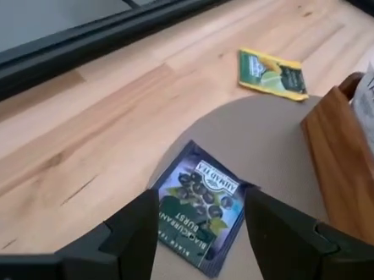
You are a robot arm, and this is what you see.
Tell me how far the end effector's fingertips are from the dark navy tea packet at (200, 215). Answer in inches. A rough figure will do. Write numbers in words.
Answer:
three inches
